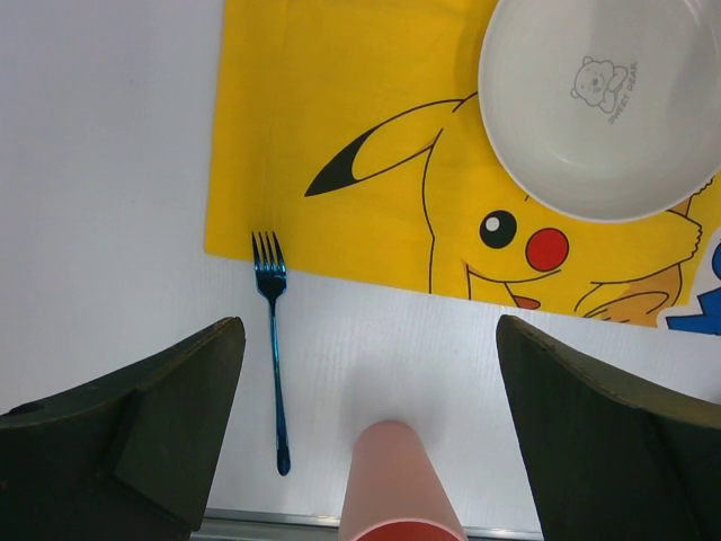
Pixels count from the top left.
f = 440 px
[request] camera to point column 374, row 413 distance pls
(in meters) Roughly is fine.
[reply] approx. 0.37 m
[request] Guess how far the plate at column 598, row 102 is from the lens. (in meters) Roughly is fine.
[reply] approx. 0.32 m
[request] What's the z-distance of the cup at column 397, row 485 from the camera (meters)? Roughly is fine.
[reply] approx. 0.28 m
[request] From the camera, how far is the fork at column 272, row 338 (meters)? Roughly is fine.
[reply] approx. 0.35 m
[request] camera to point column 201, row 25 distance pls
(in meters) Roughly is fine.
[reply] approx. 0.31 m
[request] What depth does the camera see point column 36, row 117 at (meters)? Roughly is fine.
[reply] approx. 0.32 m
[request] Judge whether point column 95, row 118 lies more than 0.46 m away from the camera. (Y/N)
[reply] N
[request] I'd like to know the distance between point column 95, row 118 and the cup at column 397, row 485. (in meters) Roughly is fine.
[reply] approx. 0.33 m
